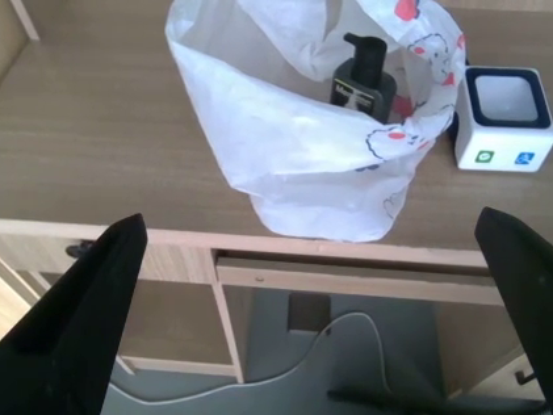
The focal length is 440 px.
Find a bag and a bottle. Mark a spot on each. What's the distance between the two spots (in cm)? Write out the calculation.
Bag: at (319, 163), depth ≈ 38.9 cm
Bottle: at (364, 87), depth ≈ 44.2 cm
Gap in the image plane ≈ 10.3 cm
Depth gap = 44.2 - 38.9 = 5.3 cm
Straight-line distance = √(gap in the image plane² + depth gap²) = √(10.3² + 5.3²) = 11.6 cm
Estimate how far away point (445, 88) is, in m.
0.414
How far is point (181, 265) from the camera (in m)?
0.558
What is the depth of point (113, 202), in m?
0.481
